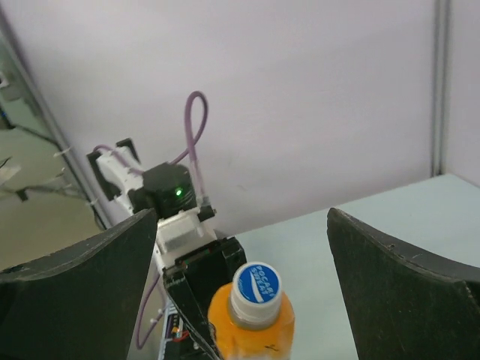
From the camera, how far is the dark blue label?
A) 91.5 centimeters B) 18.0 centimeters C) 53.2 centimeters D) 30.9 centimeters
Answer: B)
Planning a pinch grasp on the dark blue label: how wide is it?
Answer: 2.5 centimeters.
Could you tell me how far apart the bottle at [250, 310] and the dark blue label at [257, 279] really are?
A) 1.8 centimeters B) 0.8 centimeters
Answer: A)
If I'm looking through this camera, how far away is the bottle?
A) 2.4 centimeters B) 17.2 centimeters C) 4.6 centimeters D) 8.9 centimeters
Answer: B)
